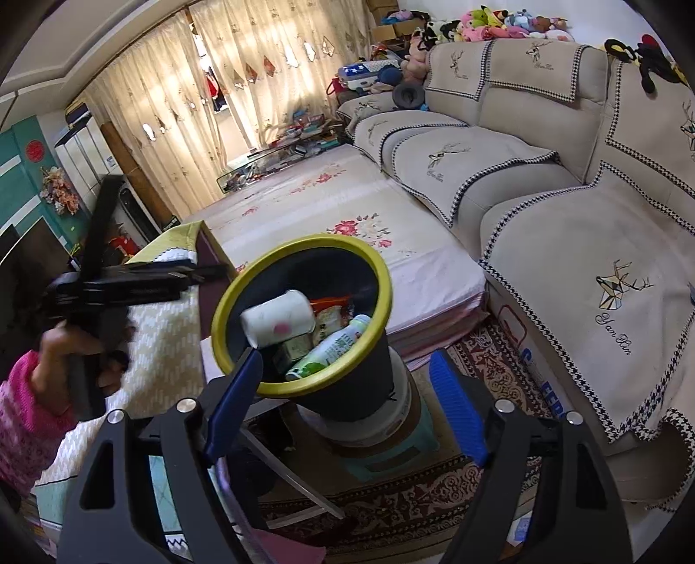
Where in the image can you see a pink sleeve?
(34,427)

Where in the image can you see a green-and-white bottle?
(334,352)

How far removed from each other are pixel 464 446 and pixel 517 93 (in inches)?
56.06

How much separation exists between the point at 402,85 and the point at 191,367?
209.9 cm

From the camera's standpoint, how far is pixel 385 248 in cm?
105.5

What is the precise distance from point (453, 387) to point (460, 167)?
900 mm

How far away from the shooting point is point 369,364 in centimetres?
30.0

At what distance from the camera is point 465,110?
121.7 centimetres

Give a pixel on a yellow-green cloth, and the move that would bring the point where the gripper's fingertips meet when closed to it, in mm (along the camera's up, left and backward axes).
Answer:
[165,329], offset (-19, 223, -143)

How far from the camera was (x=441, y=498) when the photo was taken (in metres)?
0.552

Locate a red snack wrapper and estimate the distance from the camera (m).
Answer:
(332, 303), 0.394 m

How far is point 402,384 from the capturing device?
453 mm

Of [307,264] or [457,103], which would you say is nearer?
[307,264]

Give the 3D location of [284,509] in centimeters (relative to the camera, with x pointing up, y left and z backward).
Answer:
(-74.6, 20.1, -63.5)

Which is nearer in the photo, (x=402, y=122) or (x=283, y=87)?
(x=402, y=122)

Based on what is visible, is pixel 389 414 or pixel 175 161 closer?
pixel 389 414

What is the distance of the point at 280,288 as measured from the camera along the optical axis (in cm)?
40.6

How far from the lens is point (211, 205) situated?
7.628 ft

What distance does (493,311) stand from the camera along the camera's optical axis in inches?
32.58

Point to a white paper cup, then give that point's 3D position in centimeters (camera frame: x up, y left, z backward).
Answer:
(278,323), at (-5.2, 8.9, -34.4)

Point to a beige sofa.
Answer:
(586, 242)

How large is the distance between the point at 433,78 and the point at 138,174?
2.909 m

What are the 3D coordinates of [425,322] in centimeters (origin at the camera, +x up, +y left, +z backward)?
(-12.1, -25.1, -80.3)
